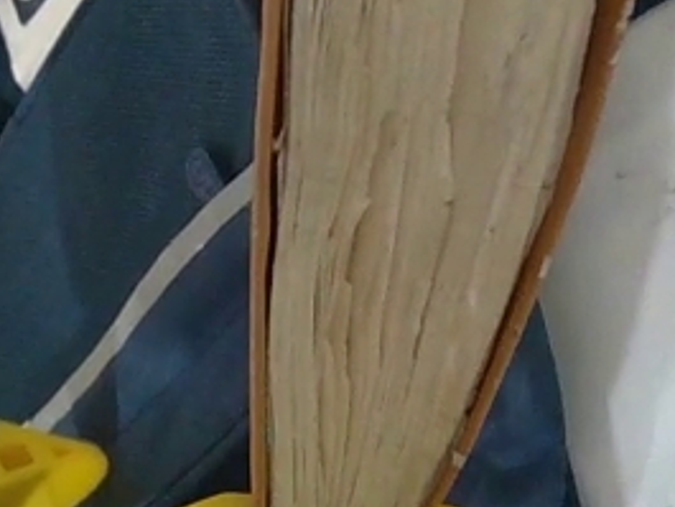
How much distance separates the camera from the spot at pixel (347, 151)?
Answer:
6.6 cm.
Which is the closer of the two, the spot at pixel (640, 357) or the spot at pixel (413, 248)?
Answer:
The spot at pixel (413, 248).
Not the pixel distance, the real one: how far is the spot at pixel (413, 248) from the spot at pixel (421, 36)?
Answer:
1.4 cm.
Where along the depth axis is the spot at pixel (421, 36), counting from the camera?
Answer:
6.4 cm.
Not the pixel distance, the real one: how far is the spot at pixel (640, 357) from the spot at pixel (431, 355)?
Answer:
21.5 cm.
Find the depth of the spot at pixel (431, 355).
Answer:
7.1 cm.
